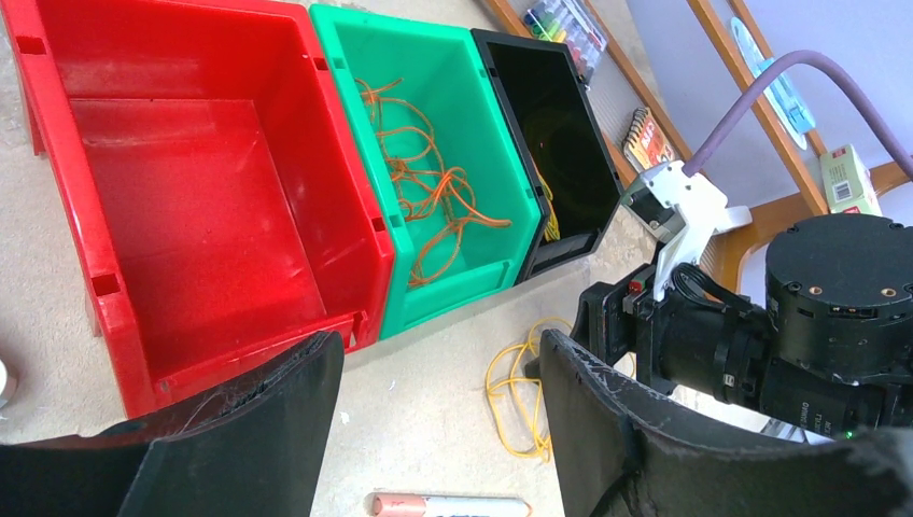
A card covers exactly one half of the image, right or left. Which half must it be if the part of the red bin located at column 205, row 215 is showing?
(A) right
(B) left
(A) right
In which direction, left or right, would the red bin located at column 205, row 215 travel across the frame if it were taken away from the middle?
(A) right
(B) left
(B) left
